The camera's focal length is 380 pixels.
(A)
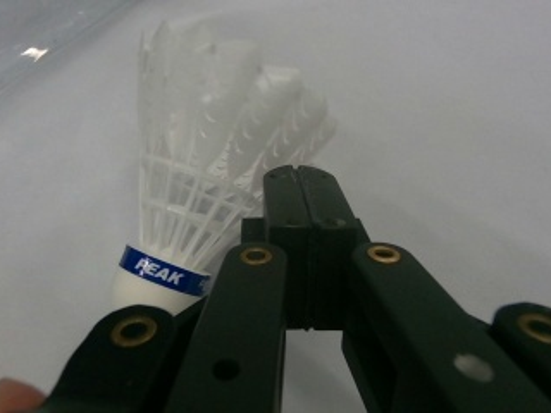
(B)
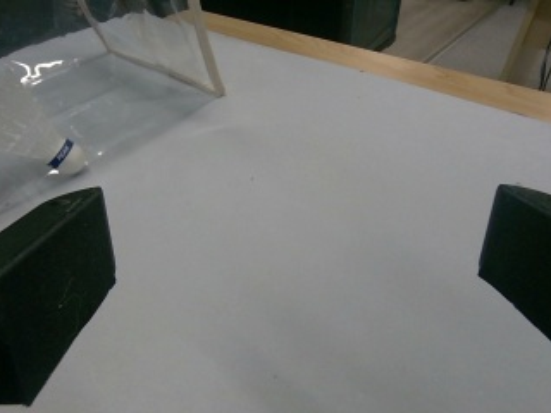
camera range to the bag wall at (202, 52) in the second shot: 34.1 cm
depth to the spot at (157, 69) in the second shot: 41.3 cm
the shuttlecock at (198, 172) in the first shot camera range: 11.9 cm
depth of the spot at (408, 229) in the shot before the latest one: 12.8 cm
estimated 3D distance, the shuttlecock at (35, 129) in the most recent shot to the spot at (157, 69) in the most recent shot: 18.4 cm
